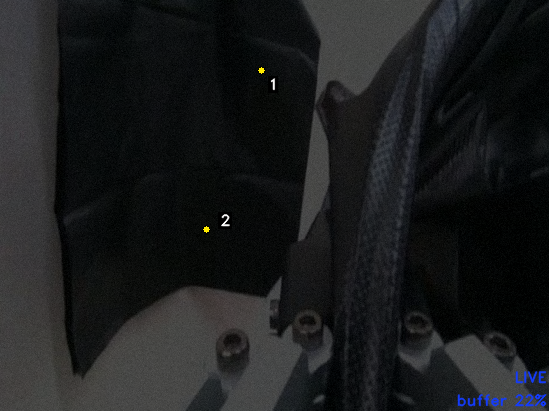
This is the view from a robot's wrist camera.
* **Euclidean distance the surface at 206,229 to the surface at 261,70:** 15.2 cm
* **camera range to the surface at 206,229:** 45.1 cm
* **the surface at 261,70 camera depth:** 41.4 cm
